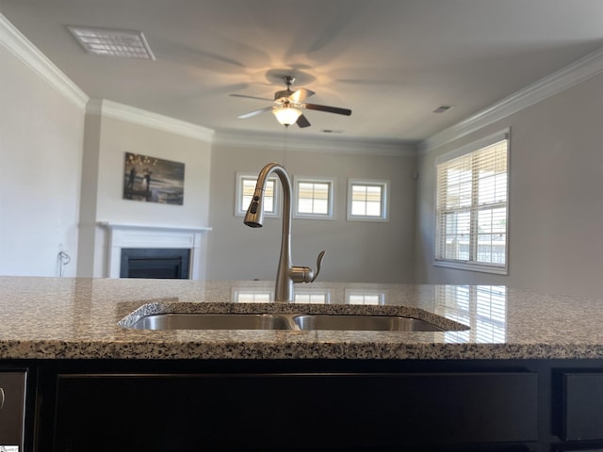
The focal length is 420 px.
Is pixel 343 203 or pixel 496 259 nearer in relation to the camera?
pixel 496 259

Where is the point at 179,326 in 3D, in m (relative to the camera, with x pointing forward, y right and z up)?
(1.17, -0.34, -0.28)

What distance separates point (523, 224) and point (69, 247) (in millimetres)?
4779

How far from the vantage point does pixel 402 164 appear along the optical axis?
643 cm

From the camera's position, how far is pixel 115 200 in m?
5.02

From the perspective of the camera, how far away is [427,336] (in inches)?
31.2

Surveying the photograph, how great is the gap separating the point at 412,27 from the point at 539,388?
9.12ft

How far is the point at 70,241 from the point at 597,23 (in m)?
5.14

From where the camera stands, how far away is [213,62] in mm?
3594

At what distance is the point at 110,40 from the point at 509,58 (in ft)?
10.5

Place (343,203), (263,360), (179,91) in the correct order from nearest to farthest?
(263,360), (179,91), (343,203)

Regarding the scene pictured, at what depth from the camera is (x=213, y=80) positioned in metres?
4.01

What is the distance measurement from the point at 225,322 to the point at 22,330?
0.55 metres

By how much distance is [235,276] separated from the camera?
611 centimetres

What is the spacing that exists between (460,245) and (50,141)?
4.70 m

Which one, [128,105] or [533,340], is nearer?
[533,340]

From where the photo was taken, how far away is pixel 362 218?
6.33 m

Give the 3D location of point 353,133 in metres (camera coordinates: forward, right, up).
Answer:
(5.80, 0.73, 1.30)

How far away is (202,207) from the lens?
5.94 meters

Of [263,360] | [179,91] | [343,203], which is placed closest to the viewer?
[263,360]

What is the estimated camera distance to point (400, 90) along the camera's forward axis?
13.5 feet

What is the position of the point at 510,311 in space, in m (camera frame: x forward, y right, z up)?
(1.12, 0.56, -0.23)

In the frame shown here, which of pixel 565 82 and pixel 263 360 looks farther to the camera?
pixel 565 82
